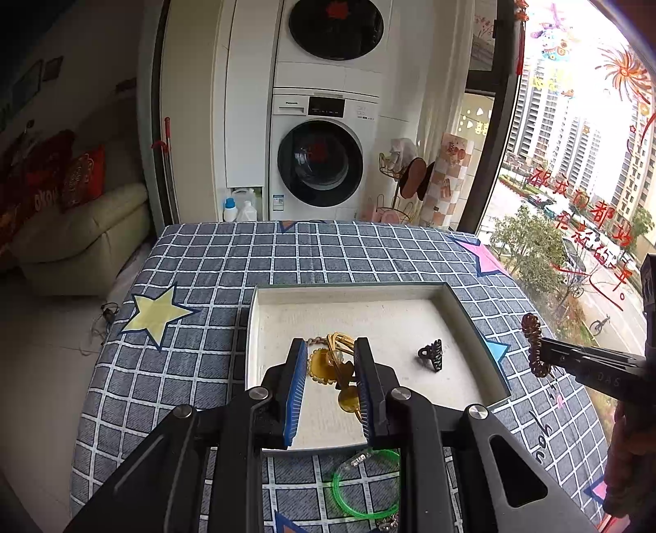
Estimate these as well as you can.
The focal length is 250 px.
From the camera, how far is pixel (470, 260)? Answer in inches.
19.9in
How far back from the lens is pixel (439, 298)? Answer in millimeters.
382mm
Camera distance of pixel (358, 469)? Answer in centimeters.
19.2cm
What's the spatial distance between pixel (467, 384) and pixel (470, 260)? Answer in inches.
12.8in
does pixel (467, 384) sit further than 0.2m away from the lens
yes
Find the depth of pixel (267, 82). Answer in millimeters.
1004mm
